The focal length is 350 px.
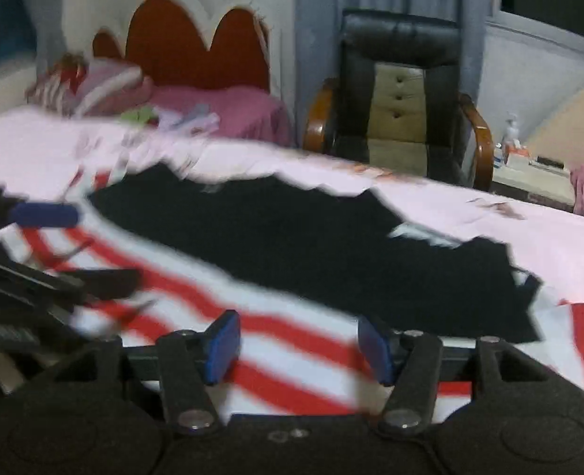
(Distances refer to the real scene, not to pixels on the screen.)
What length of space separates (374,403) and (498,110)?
57.50 inches

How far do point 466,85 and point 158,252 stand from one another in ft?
4.053

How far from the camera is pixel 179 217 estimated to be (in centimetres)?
28.1

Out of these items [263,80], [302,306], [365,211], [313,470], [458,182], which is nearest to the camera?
[313,470]

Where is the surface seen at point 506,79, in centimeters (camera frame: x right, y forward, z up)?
(85.9, 111.7, 64.0)

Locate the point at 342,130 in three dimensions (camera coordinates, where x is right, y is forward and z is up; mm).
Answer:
(177, 1189, 376)

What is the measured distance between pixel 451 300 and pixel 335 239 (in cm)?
9.5

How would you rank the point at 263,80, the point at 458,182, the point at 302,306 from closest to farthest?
the point at 302,306, the point at 458,182, the point at 263,80

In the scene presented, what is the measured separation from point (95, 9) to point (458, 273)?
2.428m

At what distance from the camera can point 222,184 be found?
0.320 m

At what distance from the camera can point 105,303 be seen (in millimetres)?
200

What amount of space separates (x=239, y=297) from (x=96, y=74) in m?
1.638

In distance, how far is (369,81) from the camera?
1093mm

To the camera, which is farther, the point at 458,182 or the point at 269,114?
the point at 269,114

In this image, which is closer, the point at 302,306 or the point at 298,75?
the point at 302,306

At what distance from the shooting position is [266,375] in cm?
16.9

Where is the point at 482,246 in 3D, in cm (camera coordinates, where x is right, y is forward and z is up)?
(14.2, 23.5, -0.7)

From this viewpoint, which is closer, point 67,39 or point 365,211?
point 365,211

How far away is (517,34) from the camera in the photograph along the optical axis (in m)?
0.998

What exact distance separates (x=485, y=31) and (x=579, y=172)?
26.97 inches

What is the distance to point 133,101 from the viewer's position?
1.439 m

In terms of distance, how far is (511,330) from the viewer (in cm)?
17.3

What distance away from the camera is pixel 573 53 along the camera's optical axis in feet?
3.008
